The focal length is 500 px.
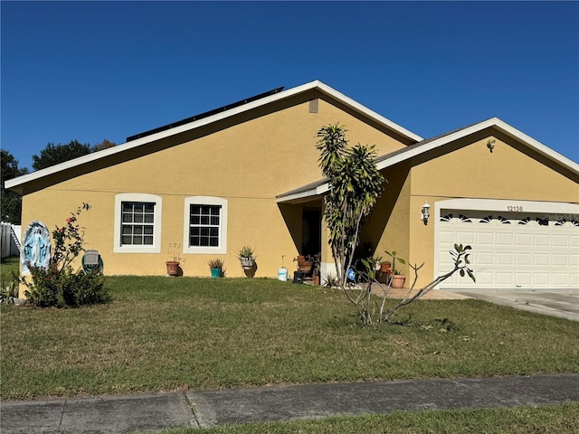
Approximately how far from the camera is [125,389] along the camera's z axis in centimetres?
512

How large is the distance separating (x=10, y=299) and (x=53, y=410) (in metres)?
6.63

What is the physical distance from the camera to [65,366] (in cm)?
582

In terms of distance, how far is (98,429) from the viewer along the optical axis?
4.18m

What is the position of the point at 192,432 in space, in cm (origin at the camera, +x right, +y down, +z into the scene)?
(-79, 176, 411)

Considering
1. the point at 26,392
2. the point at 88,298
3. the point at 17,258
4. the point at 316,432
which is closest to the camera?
the point at 316,432

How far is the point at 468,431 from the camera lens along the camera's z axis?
4.27m

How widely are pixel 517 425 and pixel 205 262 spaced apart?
42.4ft

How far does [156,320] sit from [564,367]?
616 centimetres

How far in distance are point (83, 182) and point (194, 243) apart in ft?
12.7

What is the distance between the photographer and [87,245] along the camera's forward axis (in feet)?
50.1

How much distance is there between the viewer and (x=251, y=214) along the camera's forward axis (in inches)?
667

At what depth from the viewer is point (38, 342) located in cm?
695

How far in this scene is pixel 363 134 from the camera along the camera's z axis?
1838 centimetres

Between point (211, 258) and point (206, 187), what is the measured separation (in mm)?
2313

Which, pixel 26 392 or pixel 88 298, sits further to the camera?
pixel 88 298

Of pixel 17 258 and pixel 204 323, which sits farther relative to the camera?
pixel 17 258

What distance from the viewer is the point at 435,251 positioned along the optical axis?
1426 centimetres

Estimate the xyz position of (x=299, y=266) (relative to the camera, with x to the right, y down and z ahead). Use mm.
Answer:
(341, 1616, 16547)

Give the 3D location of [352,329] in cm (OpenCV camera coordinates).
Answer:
(101, 181, 810)

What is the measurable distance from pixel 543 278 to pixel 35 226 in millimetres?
13846

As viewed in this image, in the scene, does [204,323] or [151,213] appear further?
[151,213]

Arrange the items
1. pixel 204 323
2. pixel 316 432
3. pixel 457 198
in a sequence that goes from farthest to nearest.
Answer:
pixel 457 198, pixel 204 323, pixel 316 432
